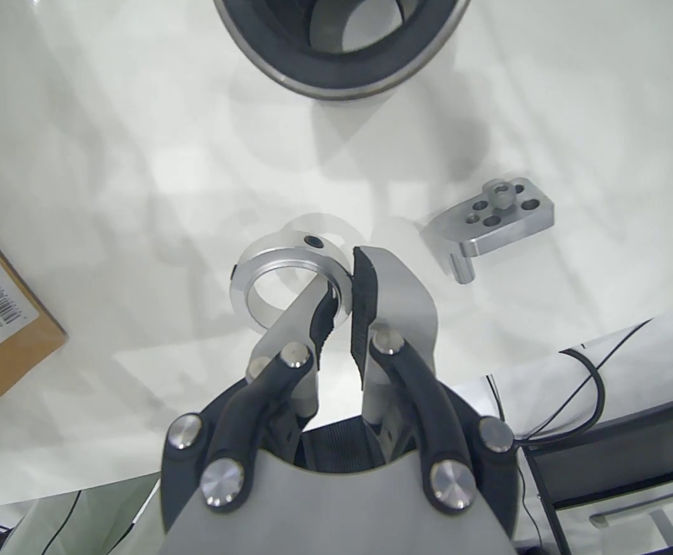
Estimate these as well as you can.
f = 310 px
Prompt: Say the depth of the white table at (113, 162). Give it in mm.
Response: 145

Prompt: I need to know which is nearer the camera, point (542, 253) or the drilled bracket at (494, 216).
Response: drilled bracket at (494, 216)

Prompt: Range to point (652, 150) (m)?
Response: 0.113

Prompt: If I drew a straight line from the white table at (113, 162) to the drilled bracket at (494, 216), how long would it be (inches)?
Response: 7.0

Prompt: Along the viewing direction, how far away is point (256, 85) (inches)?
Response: 4.8

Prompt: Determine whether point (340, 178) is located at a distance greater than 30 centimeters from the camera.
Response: nope

